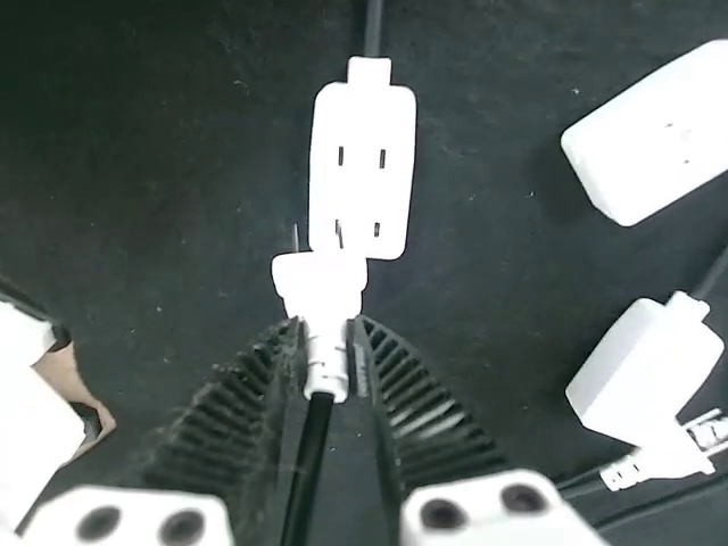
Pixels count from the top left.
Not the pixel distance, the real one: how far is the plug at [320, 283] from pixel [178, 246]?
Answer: Approx. 6.9 cm.
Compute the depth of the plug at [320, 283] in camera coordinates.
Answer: Approx. 13.9 cm.
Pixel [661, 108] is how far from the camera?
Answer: Approx. 13.5 cm.
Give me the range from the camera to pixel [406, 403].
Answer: Approx. 10.1 cm.
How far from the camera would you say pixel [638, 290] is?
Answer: Approx. 18.1 cm.
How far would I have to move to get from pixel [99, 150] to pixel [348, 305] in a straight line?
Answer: Approx. 9.8 cm.
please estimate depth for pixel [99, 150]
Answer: Approx. 16.7 cm.
